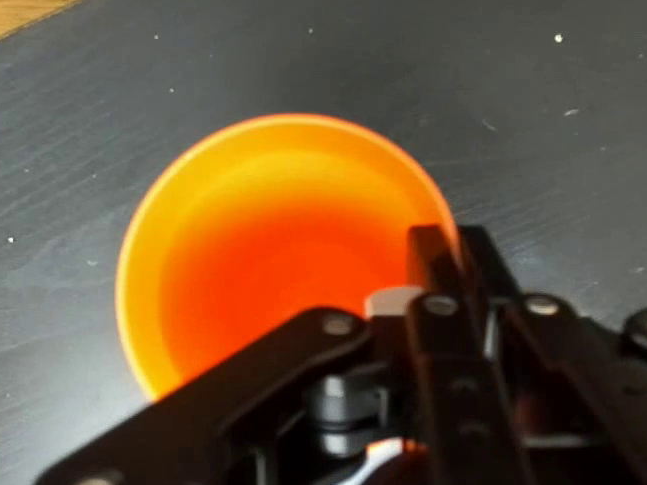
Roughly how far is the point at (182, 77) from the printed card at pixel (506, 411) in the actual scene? I don't see the printed card anywhere in the frame.
Find an orange cup and give the pixel. (276, 239)
